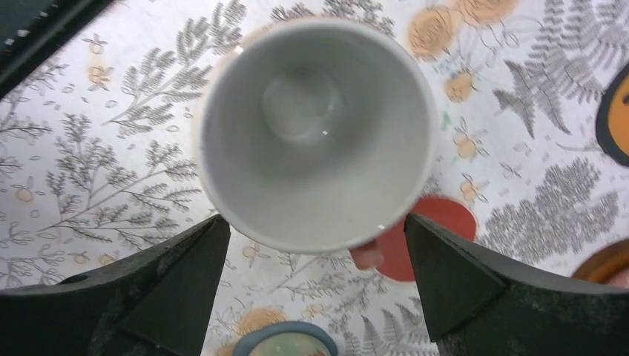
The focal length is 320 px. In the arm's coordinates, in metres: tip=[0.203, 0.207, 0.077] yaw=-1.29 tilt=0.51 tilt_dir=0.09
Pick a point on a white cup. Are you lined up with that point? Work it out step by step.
White cup: at (315, 129)
Where the gripper would land: (305, 169)
Offset right in the picture ≈ 0.006 m
Offset up in the picture ≈ 0.029 m
Picture right, in the arm's axes = (cos(yaw), sin(yaw)) = (cos(-1.29), sin(-1.29)) = (0.277, -0.961)
Picture up, in the arm's axes = (-sin(yaw), cos(yaw)) = (0.961, 0.277)
Move = offset right * picture right + offset up * picture up = 0.006 * (0.277, -0.961) + 0.029 * (0.961, 0.277) = (0.030, 0.002) m
Target = tip + move = (0.203, 0.207) + (0.030, 0.002) = (0.233, 0.209) m
Distance to move = sqrt(0.030^2 + 0.002^2) = 0.030 m
Lined up (within 0.02 m)? 0.030 >= 0.02, so no
